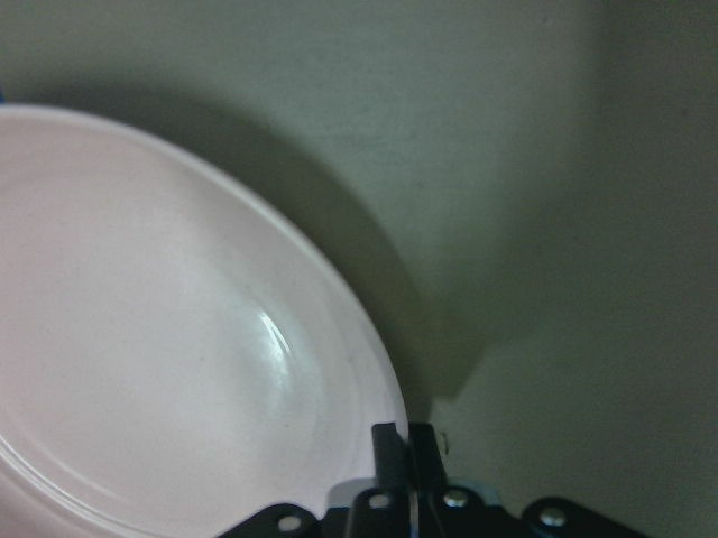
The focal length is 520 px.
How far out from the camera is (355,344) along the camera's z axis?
0.167 m

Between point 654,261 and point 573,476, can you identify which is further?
point 573,476

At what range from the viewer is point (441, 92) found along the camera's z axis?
0.458 feet

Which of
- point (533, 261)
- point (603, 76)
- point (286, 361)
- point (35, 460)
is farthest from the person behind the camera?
point (35, 460)

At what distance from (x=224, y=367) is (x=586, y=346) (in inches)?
4.77

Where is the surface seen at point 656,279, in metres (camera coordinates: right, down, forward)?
(0.084, 0.003, 0.149)

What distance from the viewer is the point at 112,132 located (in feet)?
0.484

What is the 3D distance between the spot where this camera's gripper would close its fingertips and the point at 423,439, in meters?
0.019

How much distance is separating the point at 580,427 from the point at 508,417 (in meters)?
0.023

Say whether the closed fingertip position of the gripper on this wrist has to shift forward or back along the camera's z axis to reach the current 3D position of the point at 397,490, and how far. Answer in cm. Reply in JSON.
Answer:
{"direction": "back", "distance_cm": 4.1}

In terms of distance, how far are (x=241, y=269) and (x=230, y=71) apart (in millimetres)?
60

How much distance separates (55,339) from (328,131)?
0.129 metres

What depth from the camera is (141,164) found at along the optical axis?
15.5 cm

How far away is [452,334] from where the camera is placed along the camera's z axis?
0.168 meters

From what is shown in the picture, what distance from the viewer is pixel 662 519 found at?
0.595ft

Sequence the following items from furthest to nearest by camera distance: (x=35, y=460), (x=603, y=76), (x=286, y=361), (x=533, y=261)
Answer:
(x=35, y=460), (x=286, y=361), (x=533, y=261), (x=603, y=76)

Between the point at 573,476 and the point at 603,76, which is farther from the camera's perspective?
the point at 573,476

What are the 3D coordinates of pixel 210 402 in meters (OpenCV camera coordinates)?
(-0.057, 0.050, 0.191)

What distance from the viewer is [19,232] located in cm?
17.3

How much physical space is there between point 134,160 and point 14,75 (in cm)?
4.9

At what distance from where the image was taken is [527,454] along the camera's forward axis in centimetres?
18.1

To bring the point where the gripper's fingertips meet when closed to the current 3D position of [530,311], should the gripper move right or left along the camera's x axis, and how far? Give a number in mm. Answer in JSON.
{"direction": "right", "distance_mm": 39}

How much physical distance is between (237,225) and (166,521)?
138 mm

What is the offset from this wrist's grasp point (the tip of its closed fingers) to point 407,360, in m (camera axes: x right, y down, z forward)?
(0.003, -0.027, 0.014)

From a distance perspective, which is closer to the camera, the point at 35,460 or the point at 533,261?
the point at 533,261

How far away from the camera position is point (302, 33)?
0.459ft

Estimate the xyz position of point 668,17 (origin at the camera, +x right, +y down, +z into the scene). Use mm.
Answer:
(73, -60, 124)
